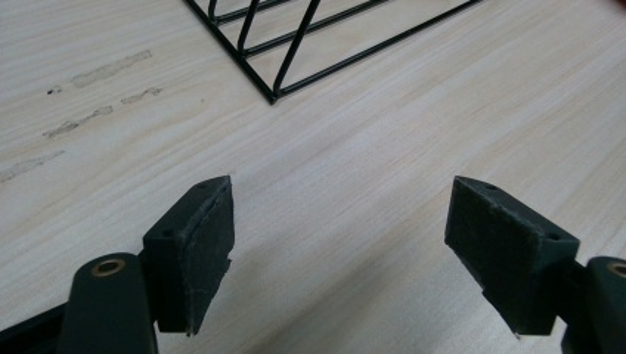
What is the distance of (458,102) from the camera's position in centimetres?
17.3

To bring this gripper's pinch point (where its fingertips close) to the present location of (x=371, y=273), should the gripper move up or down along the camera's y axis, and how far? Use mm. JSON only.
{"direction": "down", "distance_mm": 31}

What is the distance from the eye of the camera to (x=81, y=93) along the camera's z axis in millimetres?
155

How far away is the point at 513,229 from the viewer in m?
0.07

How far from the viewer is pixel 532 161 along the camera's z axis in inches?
6.29

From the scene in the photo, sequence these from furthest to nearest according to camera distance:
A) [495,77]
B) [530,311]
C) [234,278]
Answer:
[495,77], [234,278], [530,311]

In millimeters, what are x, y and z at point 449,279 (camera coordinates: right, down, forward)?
(55, 41, 129)

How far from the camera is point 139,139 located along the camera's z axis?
14.6 cm

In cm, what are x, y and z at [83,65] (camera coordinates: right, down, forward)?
(-11.7, -5.7, 16.2)

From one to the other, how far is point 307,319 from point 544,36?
227mm

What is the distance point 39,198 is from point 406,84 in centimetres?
18.0

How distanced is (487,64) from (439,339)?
157mm

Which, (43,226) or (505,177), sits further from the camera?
(505,177)

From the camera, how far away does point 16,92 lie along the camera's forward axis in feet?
0.50

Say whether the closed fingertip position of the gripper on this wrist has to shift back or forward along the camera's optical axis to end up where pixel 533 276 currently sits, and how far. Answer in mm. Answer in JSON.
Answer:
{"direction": "back", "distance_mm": 46}

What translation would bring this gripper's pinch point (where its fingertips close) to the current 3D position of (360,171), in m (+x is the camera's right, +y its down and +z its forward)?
(0.012, -0.010, 0.035)

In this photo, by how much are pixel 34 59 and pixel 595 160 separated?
0.954 ft

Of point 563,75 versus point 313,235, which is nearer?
point 313,235

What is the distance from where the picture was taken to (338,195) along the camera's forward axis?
0.14 meters

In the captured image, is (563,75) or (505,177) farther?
(563,75)

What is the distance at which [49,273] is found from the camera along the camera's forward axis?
11.8cm

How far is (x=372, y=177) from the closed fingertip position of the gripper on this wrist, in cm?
3.9

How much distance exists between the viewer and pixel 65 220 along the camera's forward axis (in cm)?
12.7

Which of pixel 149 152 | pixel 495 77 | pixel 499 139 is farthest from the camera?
pixel 495 77

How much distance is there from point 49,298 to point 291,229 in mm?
90

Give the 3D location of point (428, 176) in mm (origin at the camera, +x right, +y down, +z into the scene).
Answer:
(54, 0, 151)
